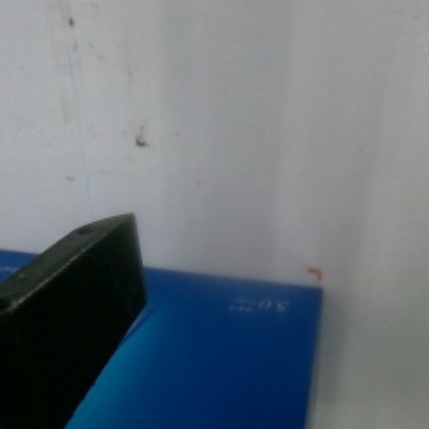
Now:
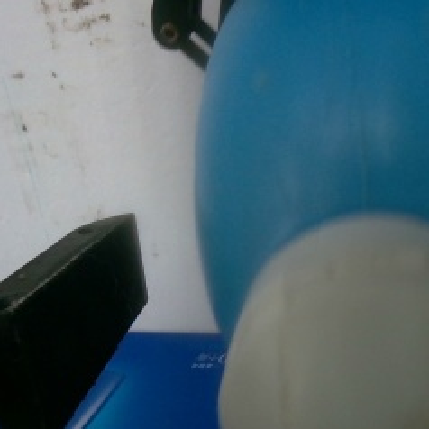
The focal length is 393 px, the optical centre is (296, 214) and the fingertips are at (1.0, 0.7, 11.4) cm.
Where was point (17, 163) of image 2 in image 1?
[58, 62]
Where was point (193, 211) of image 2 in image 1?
[250, 136]
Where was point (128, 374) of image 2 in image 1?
[158, 307]
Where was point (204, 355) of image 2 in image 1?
[242, 300]
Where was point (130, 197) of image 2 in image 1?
[179, 115]
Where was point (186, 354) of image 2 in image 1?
[222, 296]
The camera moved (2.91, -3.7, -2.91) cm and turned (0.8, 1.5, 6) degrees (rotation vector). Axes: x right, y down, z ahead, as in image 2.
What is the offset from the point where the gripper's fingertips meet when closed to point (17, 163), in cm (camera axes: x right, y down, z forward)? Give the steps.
Same point in image 1: (58, 62)
Lens distortion: small
Without the rotation = (58, 62) rotated by (-0.8, -1.5, -6) degrees = (30, 92)
Parallax in y = 92 - 163 = -71 px
Pixels from centre = 92 - 214 = -122 px
Depth = (focal length · move down - pixels from centre · move ahead) / parallax = (393 · (-3.7) - (-122) · (-2.91)) / (-71) = (-1454.1 - 355.02) / (-71) = -1809.12 / (-71) = 25.5 cm
Right of the camera ≈ -18.3 cm
Down from the camera ≈ -3.4 cm
From the fingertips = (right, down, depth) - fingertips = (-18.3, -3.4, 25.5) - (1.0, 0.7, 11.4) = (-19.3, -4.1, 14.1) cm
Between the fingers? no
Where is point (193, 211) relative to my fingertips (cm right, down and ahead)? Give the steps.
Same point in image 1: (250, 136)
Lens distortion: small
Without the rotation = (250, 136) rotated by (-0.8, -1.5, -6) degrees = (232, 147)
Parallax in y = 147 - 211 = -64 px
Pixels from centre = 147 - 214 = -67 px
Depth = (focal length · move down - pixels from centre · move ahead) / parallax = (393 · (-3.7) - (-67) · (-2.91)) / (-64) = (-1454.1 - 194.97) / (-64) = -1649.07 / (-64) = 25.8 cm
Right of the camera = (x - centre x) · depth / focal length = (193 - 296) · 25.8 / 393 = -6.8 cm
Down from the camera = (y - centre y) · depth / focal length = (211 - 214) · 25.8 / 393 = -0.2 cm
From the fingertips = (right, down, depth) - fingertips = (-6.8, -0.2, 25.8) - (1.0, 0.7, 11.4) = (-7.8, -0.9, 14.4) cm
Between the fingers? no
